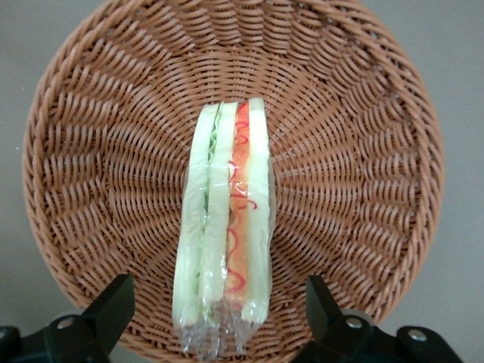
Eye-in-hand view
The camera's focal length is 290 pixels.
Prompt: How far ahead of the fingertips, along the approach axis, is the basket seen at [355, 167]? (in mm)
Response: 85

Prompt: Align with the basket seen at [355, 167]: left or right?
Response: right

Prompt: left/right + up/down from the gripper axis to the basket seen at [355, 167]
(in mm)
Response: right 104, then up 54

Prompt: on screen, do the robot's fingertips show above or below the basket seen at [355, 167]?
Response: below

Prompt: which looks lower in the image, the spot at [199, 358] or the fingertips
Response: the spot at [199, 358]

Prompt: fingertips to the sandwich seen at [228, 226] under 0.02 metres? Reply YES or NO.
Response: NO

